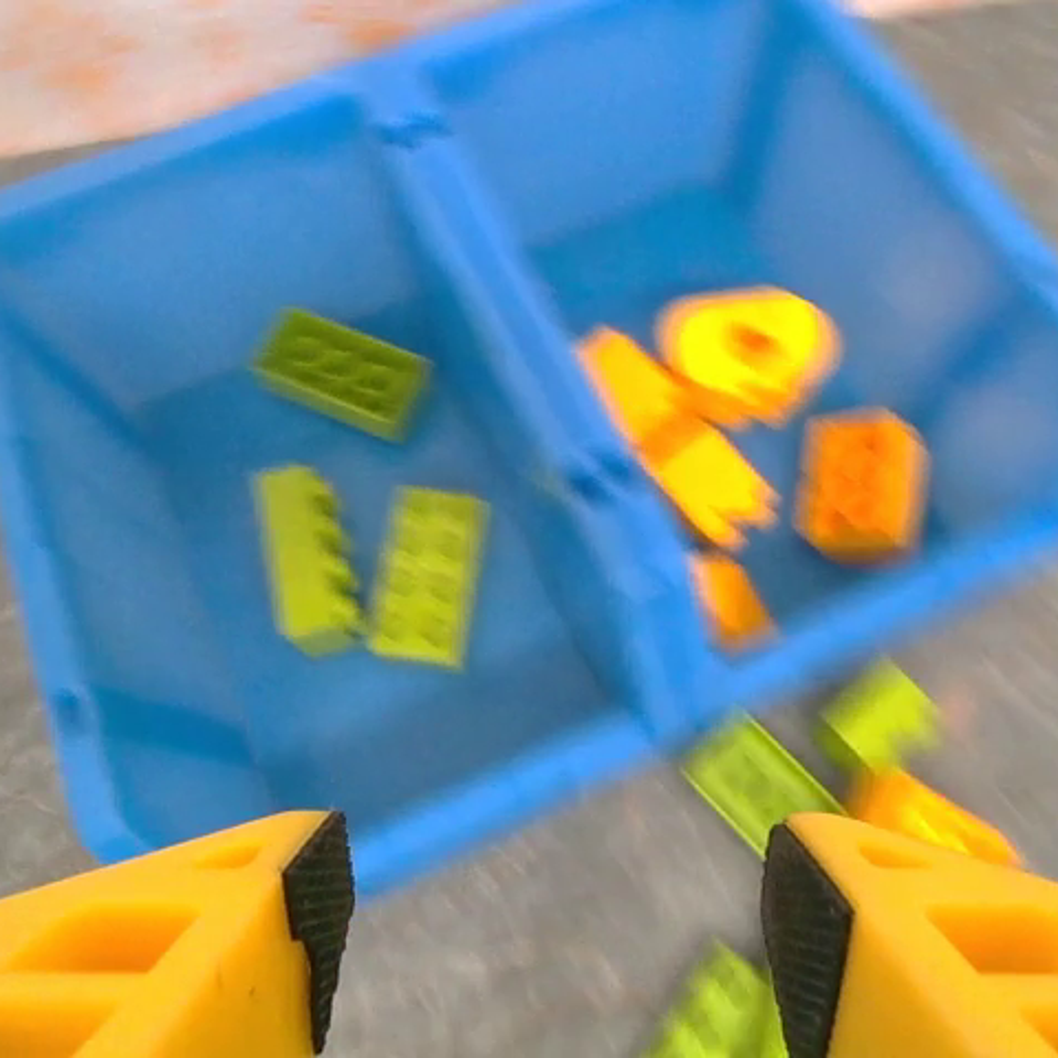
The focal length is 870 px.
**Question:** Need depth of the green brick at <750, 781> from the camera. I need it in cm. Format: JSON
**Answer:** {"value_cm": 29.9}

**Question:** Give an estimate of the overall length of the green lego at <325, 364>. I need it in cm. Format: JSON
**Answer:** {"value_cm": 6.6}

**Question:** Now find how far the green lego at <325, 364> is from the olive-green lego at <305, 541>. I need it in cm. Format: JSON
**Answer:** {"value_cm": 8.0}

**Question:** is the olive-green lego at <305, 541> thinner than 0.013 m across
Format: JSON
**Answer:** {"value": false}

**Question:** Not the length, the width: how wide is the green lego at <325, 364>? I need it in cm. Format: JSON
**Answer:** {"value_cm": 3.6}

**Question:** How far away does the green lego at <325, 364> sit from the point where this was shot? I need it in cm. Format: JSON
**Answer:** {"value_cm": 34.8}

